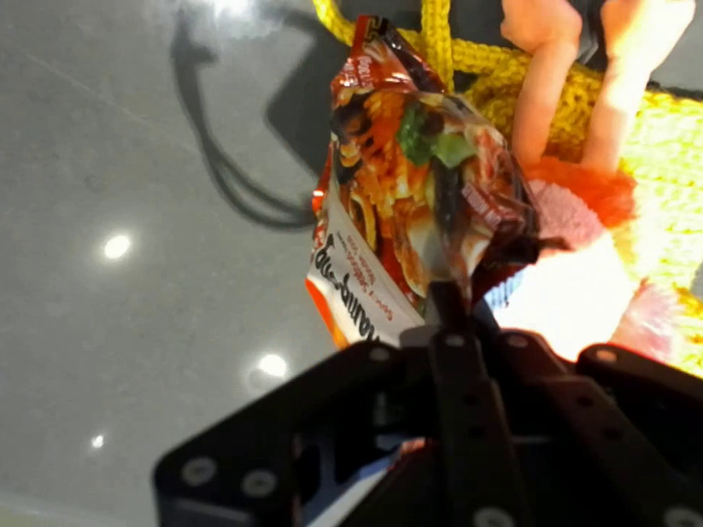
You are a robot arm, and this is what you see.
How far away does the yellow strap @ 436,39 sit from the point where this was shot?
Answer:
0.253 m.
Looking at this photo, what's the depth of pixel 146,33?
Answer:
0.283 m.
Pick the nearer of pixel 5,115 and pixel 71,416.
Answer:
Pixel 5,115.
